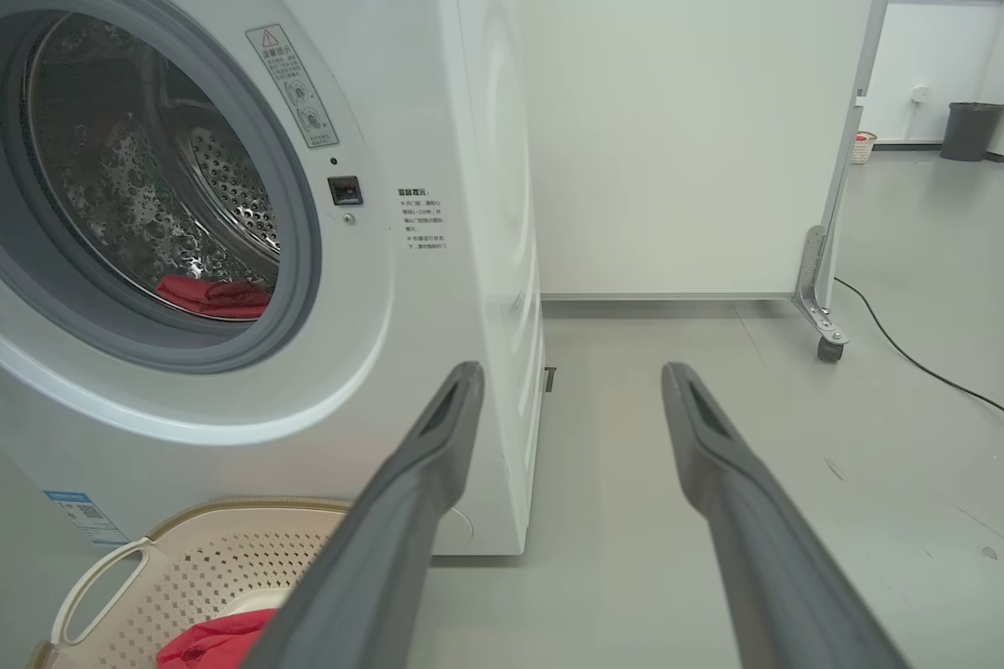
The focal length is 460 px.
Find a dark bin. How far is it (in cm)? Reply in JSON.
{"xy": [974, 117], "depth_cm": 226.9}
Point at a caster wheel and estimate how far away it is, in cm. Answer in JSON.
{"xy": [829, 351], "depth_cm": 89.1}
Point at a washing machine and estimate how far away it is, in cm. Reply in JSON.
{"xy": [246, 230], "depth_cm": 68.4}
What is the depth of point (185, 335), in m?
0.437
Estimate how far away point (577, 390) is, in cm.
85.3
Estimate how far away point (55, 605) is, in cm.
51.8
